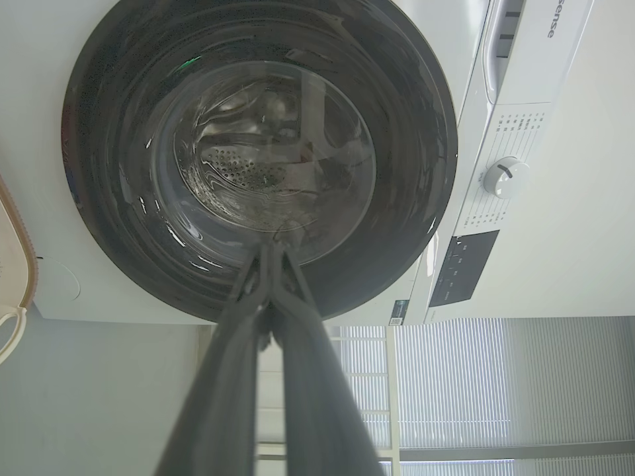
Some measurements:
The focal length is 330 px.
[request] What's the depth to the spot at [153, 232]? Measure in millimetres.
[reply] It's 447 mm away.
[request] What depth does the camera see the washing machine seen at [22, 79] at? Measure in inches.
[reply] Maybe 13.8 in.
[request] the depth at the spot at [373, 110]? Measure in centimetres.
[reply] Estimated at 39.0 cm.
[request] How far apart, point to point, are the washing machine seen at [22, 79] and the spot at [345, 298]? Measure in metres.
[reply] Estimated: 0.530 m.
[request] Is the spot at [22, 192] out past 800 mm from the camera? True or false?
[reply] false
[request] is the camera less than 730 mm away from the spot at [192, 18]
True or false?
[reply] true
